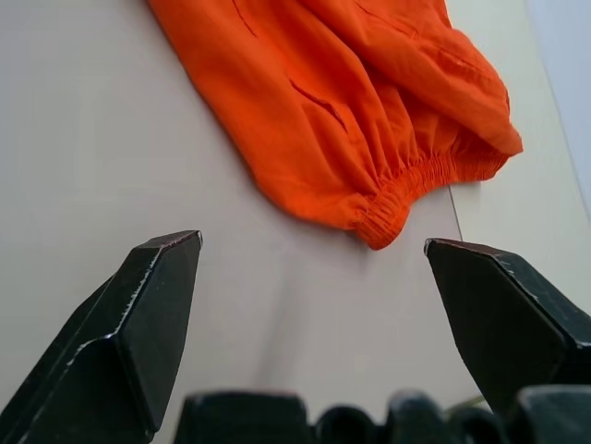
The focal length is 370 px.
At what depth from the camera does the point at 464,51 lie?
0.780ft

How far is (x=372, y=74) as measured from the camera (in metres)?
0.23

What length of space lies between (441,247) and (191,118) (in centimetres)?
15.2

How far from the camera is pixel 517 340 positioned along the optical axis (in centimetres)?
6.5

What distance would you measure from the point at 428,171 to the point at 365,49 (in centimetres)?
9.5

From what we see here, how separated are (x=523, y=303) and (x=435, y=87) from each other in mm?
204

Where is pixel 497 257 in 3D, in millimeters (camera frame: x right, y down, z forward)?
(41, 7, 72)

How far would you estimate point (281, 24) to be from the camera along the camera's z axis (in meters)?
0.20

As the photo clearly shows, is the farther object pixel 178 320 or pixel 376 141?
pixel 376 141

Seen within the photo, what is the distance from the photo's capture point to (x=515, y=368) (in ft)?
0.21

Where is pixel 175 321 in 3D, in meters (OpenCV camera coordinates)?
(-0.025, 0.021, 0.078)

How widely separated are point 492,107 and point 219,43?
190 millimetres

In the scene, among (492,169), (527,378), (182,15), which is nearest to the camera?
(527,378)

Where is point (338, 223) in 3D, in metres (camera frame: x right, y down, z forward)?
(0.027, 0.001, 0.207)

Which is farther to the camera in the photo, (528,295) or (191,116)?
(191,116)

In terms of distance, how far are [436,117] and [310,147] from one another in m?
0.11

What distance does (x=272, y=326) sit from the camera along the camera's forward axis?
0.615ft

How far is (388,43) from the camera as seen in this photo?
21.7 cm

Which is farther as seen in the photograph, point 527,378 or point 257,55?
point 257,55

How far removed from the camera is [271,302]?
19.1 cm

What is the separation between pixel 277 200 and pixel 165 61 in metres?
0.10

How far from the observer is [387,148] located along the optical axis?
230mm

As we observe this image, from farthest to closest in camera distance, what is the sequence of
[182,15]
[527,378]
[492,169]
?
1. [492,169]
2. [182,15]
3. [527,378]
